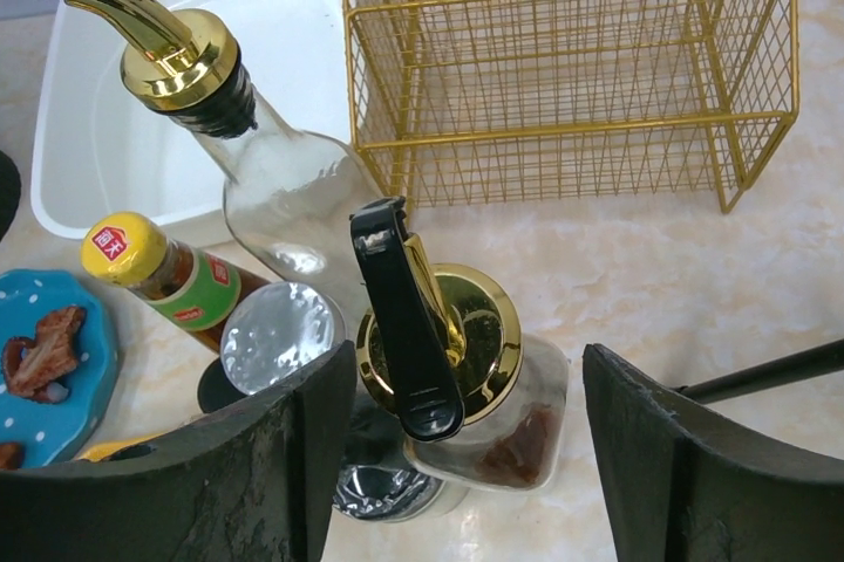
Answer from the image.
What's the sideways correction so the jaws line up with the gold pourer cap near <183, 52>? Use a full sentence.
The lateral shift required before the jaws line up with the gold pourer cap near <183, 52> is 85 millimeters left.
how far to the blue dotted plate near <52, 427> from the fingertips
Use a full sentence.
The separation between the fingertips and the blue dotted plate measures 412 millimeters.
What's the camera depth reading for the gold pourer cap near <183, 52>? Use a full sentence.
The gold pourer cap near <183, 52> sits 149 millimeters from the camera.
